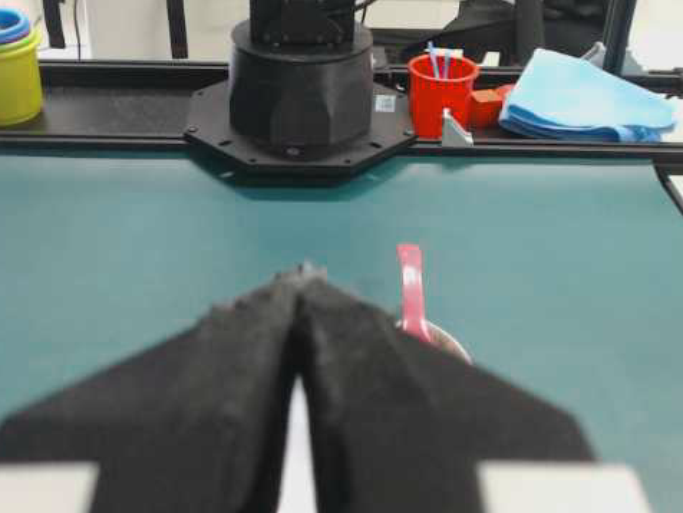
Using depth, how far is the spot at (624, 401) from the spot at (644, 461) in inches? around 1.9 inches
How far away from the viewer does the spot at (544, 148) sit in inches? around 32.5 inches
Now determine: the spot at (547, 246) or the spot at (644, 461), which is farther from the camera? the spot at (547, 246)
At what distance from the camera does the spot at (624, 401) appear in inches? around 22.1 inches
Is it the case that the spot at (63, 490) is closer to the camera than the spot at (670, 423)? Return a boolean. true
